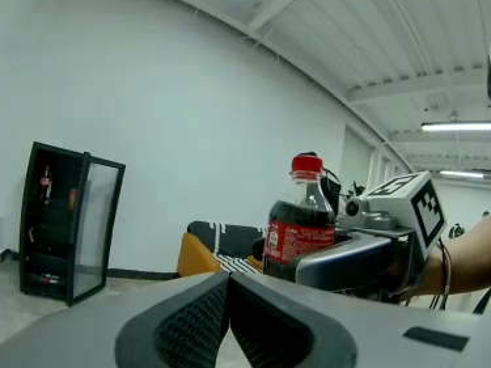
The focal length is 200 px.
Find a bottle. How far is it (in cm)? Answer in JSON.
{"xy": [303, 221], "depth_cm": 15.5}
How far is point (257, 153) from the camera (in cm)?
208.8
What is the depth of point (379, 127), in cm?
303.1
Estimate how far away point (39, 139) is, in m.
1.22
